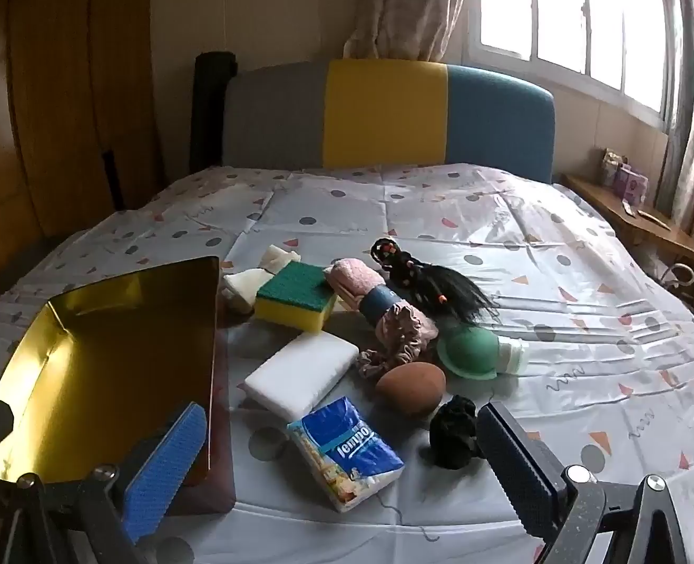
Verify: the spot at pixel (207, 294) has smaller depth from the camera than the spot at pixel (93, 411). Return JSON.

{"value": false}

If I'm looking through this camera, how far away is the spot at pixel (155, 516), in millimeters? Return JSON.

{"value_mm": 57}

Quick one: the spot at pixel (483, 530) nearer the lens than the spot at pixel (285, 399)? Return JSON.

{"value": true}

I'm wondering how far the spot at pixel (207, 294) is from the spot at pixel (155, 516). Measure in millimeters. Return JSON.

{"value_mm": 341}

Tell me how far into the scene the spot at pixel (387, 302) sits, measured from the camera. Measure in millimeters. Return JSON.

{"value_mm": 313}

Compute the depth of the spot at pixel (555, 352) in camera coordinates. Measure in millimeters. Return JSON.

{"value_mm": 311}

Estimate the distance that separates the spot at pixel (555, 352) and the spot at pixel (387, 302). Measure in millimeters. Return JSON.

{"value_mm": 209}

